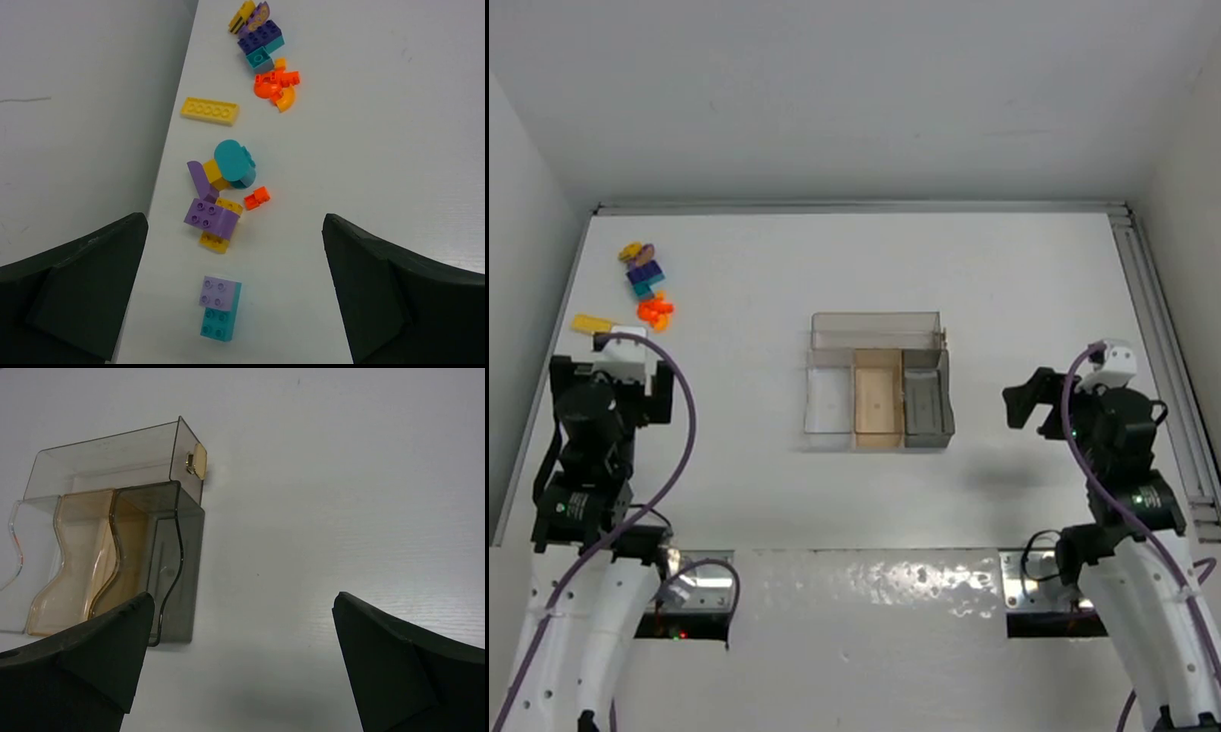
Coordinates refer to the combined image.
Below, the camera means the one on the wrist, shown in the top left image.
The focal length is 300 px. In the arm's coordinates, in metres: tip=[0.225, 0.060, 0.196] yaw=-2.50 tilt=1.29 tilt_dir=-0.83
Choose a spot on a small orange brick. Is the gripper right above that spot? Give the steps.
Small orange brick: at (256, 197)
Spot straight below the gripper: (302, 266)
Gap right in the image ≈ -0.049 m
Gap up in the image ≈ 0.085 m
Image right, in the arm's axes = (cos(yaw), sin(yaw)) = (cos(-2.50), sin(-2.50)) = (-0.801, -0.598)
Image up, in the arm's axes = (-sin(yaw), cos(yaw)) = (0.598, -0.801)
Move = gap right × image right + gap up × image up = -0.049 × (-0.801, -0.598) + 0.085 × (0.598, -0.801) = (0.090, -0.039) m
Goal = tip + move = (0.225, 0.060) + (0.090, -0.039) = (0.315, 0.021) m
Length of the move = √(0.090² + (-0.039)²) = 0.098 m
Lined up (within 0.02 m)? 0.098 ≥ 0.02, so no
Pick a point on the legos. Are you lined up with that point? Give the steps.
Legos: at (228, 164)
Spot straight below the gripper: (302, 266)
Gap right in the image ≈ -0.079 m
Gap up in the image ≈ 0.126 m
Image right, in the arm's axes = (cos(yaw), sin(yaw)) = (cos(-2.50), sin(-2.50)) = (-0.801, -0.598)
Image up, in the arm's axes = (-sin(yaw), cos(yaw)) = (0.598, -0.801)
Move = gap right × image right + gap up × image up = -0.079 × (-0.801, -0.598) + 0.126 × (0.598, -0.801) = (0.139, -0.054) m
Goal = tip + move = (0.225, 0.060) + (0.139, -0.054) = (0.364, 0.006) m
Length of the move = √(0.139² + (-0.054)²) = 0.149 m
Lined up (within 0.02 m)? 0.149 ≥ 0.02, so no
